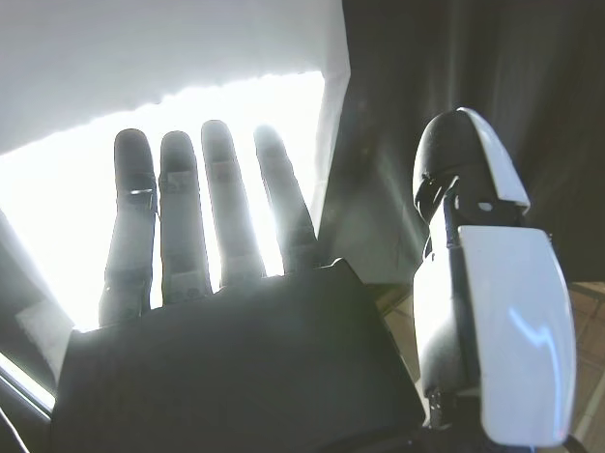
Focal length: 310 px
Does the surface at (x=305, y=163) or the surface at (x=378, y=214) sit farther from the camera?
The surface at (x=378, y=214)

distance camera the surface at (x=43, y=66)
About 34.4 cm

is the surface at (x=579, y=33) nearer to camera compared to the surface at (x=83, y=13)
No

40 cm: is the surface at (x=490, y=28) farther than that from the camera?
Yes

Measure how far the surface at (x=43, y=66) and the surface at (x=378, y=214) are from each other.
About 81.6 cm

